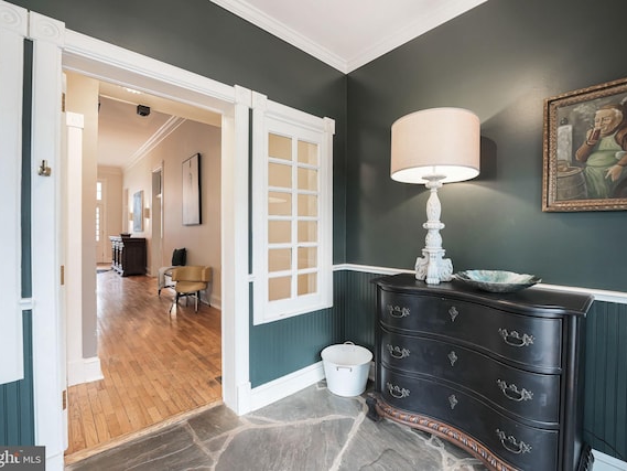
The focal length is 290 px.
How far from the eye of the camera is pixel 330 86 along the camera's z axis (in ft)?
8.72

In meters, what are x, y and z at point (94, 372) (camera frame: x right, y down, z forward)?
(-1.87, 1.17, 2.58)

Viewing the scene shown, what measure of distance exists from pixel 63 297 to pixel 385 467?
1.99 m

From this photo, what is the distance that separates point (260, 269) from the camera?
2.20 metres

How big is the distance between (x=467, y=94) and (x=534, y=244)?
108 cm

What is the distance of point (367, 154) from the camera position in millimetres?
2620

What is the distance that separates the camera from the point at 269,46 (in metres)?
2.24

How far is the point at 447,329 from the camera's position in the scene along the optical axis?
5.28ft

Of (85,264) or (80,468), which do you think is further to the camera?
(85,264)

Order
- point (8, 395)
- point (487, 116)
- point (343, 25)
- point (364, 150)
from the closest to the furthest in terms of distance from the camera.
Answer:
1. point (8, 395)
2. point (487, 116)
3. point (343, 25)
4. point (364, 150)

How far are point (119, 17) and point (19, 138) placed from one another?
0.82m

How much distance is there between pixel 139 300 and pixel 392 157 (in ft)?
17.1

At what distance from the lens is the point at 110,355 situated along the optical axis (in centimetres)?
308

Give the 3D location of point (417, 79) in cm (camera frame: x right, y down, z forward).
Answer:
(80, -120, 225)

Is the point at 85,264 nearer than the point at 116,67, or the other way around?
the point at 116,67

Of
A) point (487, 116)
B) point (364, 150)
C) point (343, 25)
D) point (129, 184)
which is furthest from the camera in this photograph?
point (129, 184)

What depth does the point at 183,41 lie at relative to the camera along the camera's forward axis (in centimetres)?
182

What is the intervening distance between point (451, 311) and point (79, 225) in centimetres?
289

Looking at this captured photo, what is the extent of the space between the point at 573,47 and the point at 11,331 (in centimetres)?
312

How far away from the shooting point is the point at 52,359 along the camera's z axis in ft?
4.77

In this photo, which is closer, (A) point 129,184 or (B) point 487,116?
(B) point 487,116

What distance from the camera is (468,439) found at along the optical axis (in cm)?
153

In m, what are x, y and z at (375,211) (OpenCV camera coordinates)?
(0.54, -0.21, 2.57)
